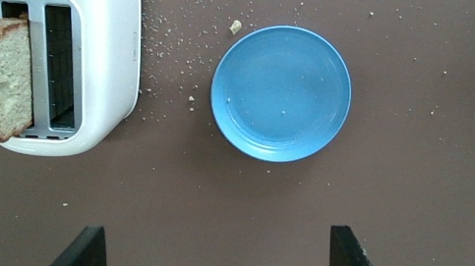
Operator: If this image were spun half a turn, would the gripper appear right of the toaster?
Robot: no
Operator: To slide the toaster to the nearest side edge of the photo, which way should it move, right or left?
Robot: left
